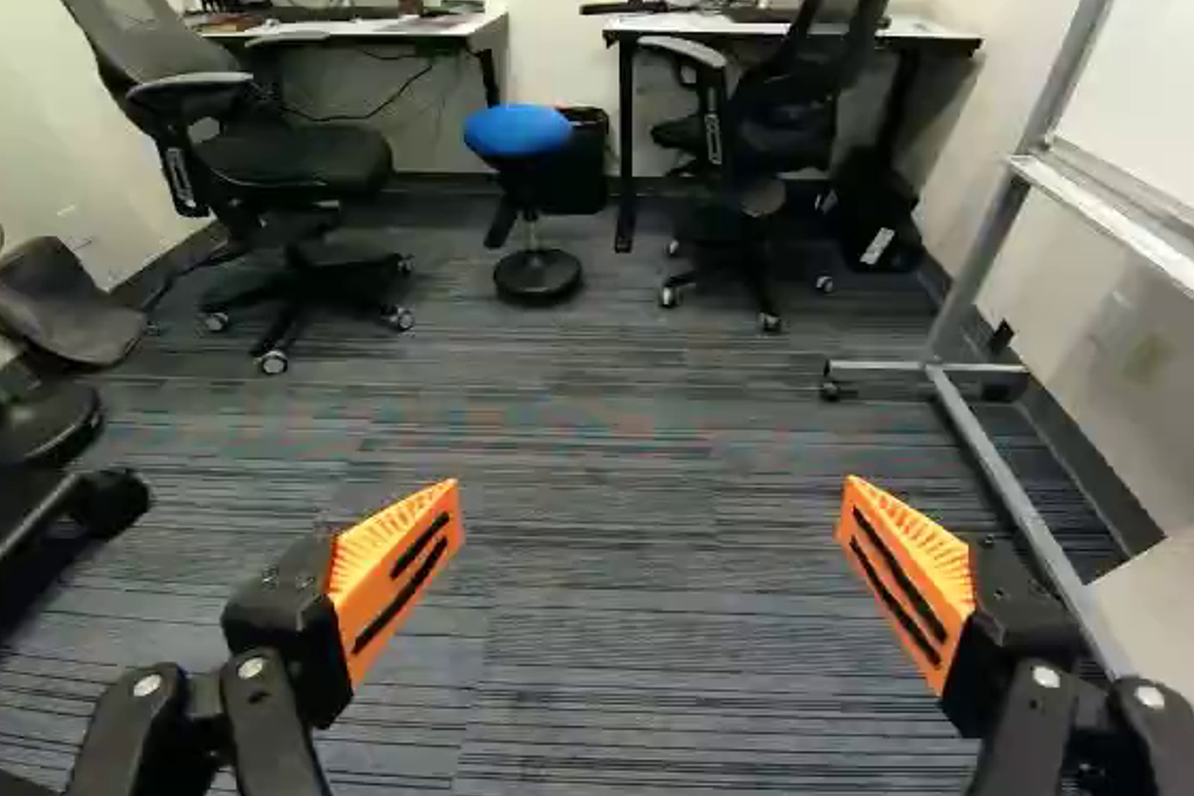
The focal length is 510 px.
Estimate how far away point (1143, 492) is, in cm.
107.5
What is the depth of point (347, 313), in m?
1.79
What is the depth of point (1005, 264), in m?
1.54
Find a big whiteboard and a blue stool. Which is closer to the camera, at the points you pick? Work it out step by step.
Big whiteboard: pixel (1184, 101), depth ~ 71.9 cm
Blue stool: pixel (518, 137), depth ~ 143.9 cm
Compare the depths: 71.9 < 143.9
Answer: big whiteboard
